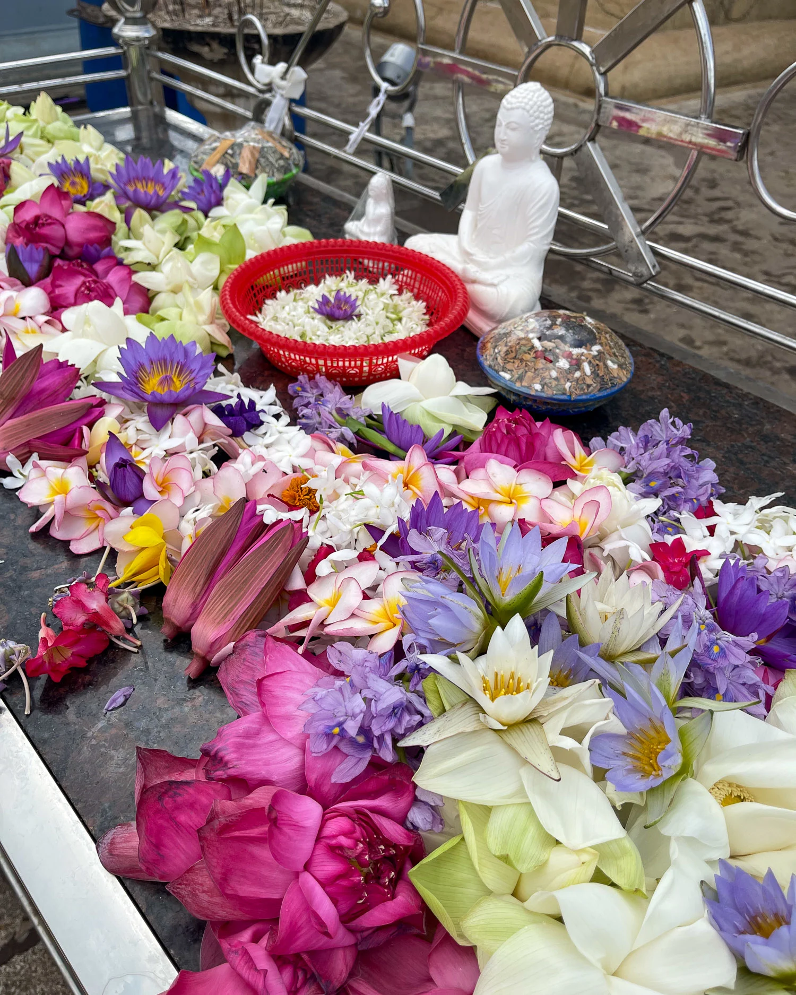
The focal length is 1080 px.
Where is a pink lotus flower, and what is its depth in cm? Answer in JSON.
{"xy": [274, 820], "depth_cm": 59.4}
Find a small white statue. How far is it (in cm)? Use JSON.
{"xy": [505, 216], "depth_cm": 104.0}
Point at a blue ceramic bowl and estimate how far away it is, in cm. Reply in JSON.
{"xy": [560, 337], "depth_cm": 92.2}
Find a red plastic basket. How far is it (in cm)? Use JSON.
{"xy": [336, 262], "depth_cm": 110.0}
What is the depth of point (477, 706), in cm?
62.0
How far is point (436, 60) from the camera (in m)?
1.287
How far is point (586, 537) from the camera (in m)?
0.757
